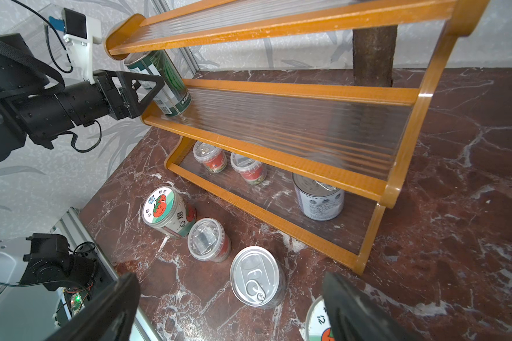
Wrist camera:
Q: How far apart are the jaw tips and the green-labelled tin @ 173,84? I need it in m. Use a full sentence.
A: The gap from the gripper tips to the green-labelled tin @ 173,84 is around 0.378 m.
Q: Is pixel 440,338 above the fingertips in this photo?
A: No.
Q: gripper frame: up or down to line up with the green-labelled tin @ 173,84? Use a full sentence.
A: In gripper coordinates, the vertical direction toward the green-labelled tin @ 173,84 is up.
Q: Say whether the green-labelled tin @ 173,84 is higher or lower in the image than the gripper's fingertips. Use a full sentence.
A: The green-labelled tin @ 173,84 is higher in the image.
